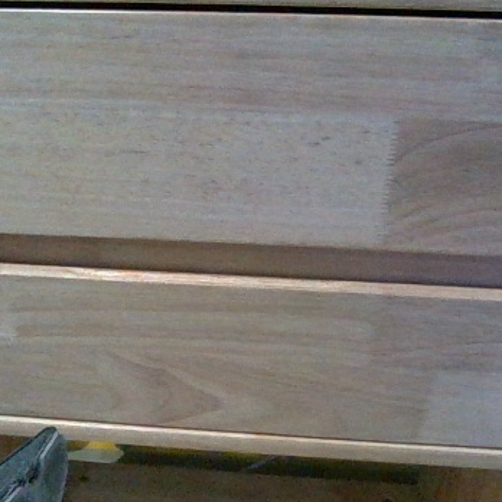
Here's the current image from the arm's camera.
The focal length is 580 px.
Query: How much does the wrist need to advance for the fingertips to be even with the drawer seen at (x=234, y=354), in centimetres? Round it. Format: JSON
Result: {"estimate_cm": 27}
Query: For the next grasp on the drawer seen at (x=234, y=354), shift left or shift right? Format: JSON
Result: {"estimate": "left"}
